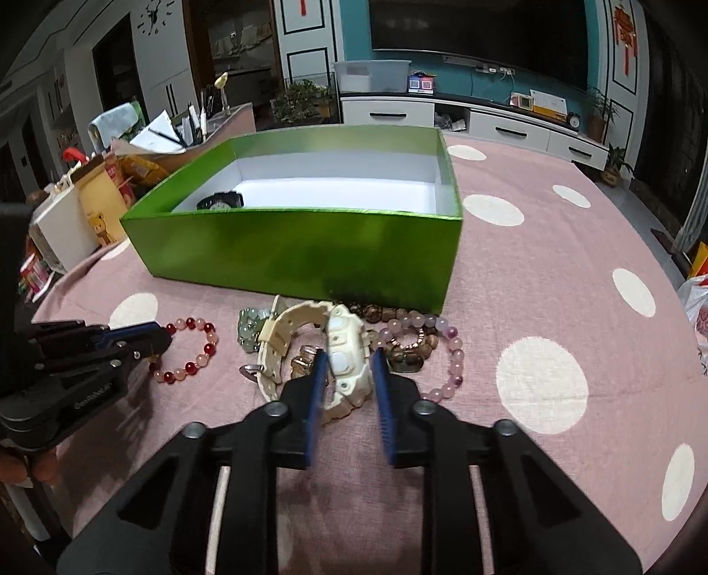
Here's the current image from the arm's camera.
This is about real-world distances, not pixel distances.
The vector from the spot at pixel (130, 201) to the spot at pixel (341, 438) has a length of 0.51 metres.
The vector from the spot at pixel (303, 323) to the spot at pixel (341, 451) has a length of 0.08 metres.
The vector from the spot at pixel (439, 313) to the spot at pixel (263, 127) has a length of 3.24 metres.
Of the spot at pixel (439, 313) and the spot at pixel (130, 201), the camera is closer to the spot at pixel (439, 313).
